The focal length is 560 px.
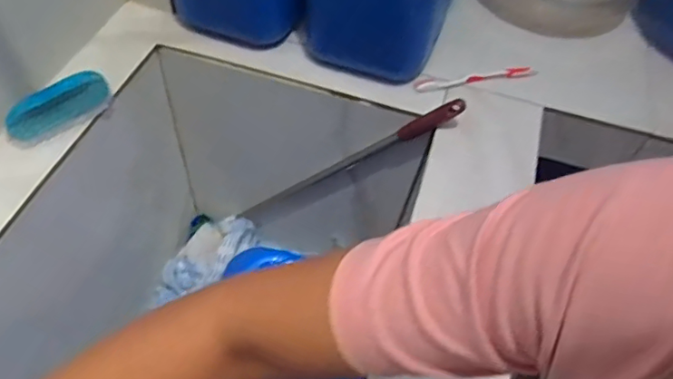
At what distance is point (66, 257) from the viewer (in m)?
0.90

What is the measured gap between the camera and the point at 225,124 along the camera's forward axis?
85.7 cm

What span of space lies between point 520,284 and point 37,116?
2.021 ft

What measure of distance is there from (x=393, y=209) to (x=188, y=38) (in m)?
0.42

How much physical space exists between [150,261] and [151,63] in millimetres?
366

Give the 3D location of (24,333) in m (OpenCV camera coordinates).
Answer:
(-0.476, 0.219, 0.851)

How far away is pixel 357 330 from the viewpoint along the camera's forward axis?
0.27 metres

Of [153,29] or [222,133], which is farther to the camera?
[222,133]

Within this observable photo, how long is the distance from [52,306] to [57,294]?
0.068 feet

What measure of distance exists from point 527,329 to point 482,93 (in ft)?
2.03

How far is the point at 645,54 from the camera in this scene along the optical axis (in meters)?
0.91

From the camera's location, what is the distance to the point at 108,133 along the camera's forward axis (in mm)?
856

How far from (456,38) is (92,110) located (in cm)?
62.6

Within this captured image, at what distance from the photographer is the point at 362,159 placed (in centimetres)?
84.2

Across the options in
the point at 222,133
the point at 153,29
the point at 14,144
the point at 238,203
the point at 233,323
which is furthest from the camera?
the point at 238,203

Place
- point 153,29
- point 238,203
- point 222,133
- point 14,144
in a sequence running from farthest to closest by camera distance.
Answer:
point 238,203
point 222,133
point 153,29
point 14,144

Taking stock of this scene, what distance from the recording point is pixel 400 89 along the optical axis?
762 millimetres

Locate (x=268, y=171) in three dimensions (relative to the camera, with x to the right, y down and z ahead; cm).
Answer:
(-11.2, -2.9, 91.0)

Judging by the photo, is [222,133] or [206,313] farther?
[222,133]

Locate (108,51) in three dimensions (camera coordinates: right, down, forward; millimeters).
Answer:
(-322, -195, 789)

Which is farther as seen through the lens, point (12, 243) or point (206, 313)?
point (12, 243)

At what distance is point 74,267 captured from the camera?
90.4 cm

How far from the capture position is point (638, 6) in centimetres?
92.4
